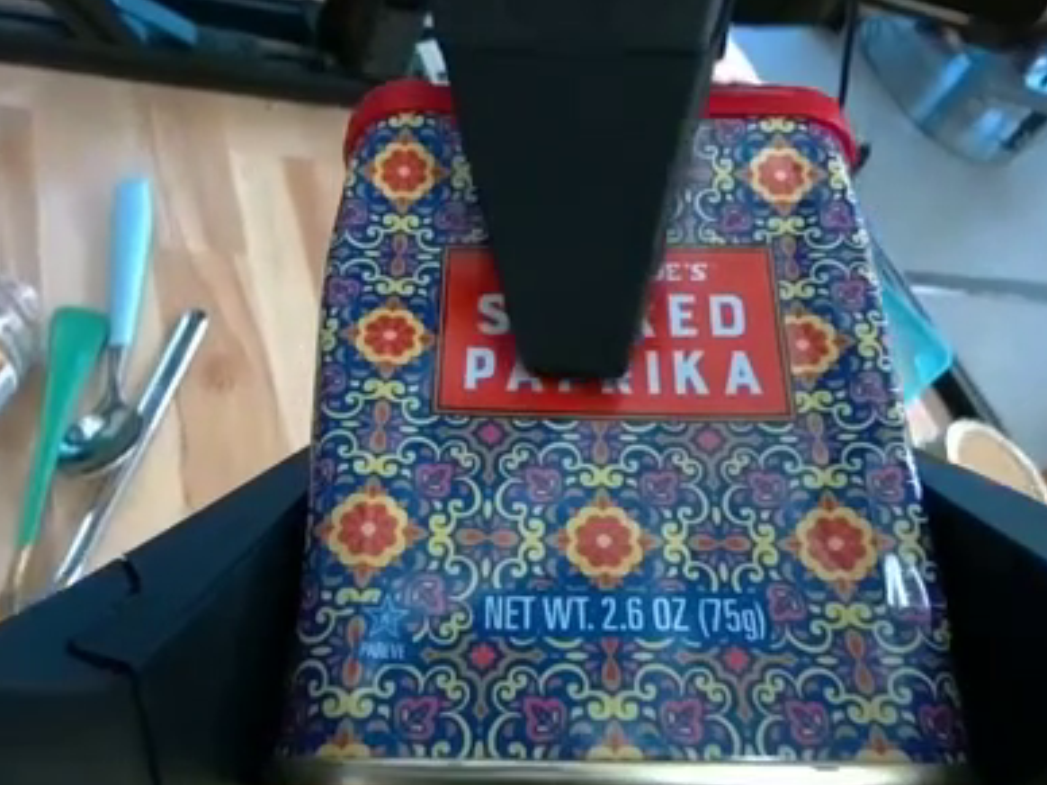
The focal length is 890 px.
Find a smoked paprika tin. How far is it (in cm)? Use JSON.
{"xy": [624, 613], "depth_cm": 7.9}
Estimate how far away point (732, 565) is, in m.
0.081
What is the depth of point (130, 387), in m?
0.348
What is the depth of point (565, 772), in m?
0.072
